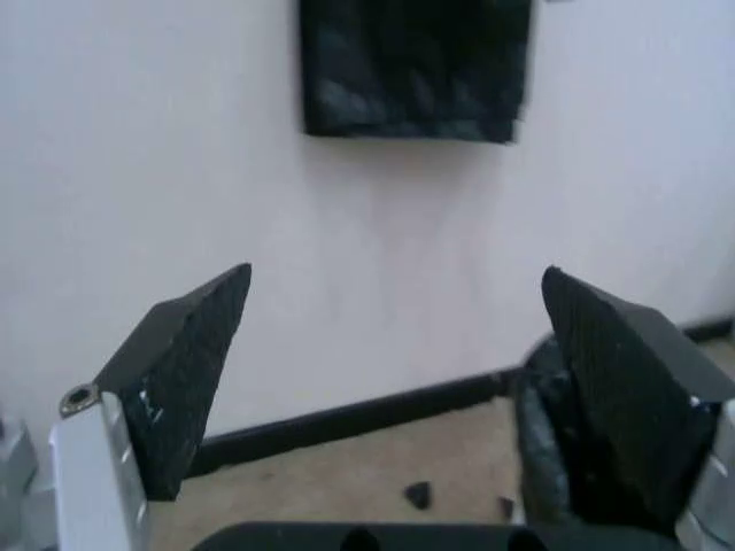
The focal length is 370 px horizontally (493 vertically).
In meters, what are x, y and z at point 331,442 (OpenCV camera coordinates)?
(-0.060, 0.222, 0.669)

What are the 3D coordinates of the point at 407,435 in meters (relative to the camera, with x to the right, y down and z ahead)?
(0.079, 0.220, 0.692)

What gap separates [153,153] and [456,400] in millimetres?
601

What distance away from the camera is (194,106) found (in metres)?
0.44

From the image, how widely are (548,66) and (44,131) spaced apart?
2.181ft

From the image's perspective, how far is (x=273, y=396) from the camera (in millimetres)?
615

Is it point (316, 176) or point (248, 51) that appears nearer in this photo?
point (248, 51)

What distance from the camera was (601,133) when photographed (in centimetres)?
63.7

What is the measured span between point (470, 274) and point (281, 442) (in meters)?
0.39

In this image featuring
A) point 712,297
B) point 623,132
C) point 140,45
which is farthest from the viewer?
point 712,297

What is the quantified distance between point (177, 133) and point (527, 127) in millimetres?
510

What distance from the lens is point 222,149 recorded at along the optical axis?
468mm

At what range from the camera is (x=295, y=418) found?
0.64 meters

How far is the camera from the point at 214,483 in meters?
0.60

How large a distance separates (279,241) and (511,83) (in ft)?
1.16

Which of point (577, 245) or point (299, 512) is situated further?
point (577, 245)

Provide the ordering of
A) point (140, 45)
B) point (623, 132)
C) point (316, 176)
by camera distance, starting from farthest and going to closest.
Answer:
point (623, 132)
point (316, 176)
point (140, 45)

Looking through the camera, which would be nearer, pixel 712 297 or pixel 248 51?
pixel 248 51

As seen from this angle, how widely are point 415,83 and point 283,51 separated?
0.16m

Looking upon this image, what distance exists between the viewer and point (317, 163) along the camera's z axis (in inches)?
20.24

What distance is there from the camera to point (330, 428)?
663 mm

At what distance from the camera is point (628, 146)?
0.66m

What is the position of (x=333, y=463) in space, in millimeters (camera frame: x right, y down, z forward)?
(-53, 238, 638)
